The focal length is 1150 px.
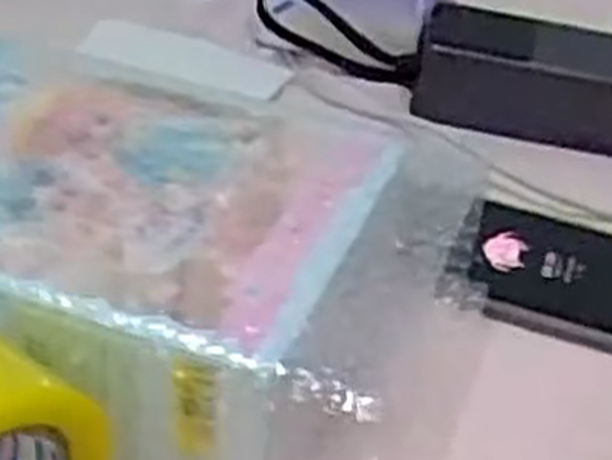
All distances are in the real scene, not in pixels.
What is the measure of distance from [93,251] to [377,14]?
0.309m

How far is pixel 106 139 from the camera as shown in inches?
17.28

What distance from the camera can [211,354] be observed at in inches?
13.83

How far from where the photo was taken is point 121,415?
0.369m

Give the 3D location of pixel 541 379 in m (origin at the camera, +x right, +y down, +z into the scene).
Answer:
(0.098, 0.062, 0.479)

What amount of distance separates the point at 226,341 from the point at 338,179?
104 mm

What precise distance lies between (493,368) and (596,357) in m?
0.053

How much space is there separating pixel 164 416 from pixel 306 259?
7.2cm

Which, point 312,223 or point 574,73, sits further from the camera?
point 574,73

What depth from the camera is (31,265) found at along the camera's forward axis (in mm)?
374

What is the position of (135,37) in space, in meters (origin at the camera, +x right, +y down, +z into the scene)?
(-0.095, -0.107, 0.645)

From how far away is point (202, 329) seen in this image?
356mm

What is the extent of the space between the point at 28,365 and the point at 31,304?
1.21 inches

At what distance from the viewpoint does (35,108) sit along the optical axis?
454 mm

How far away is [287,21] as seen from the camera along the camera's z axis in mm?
652

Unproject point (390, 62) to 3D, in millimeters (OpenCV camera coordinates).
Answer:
(47, -94, 657)

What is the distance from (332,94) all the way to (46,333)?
307 millimetres

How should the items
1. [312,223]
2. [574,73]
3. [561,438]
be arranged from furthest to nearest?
[574,73] > [561,438] > [312,223]

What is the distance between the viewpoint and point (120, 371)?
1.190 feet

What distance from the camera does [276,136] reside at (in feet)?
1.493

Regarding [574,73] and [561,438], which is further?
[574,73]

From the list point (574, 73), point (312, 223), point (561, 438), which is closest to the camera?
point (312, 223)
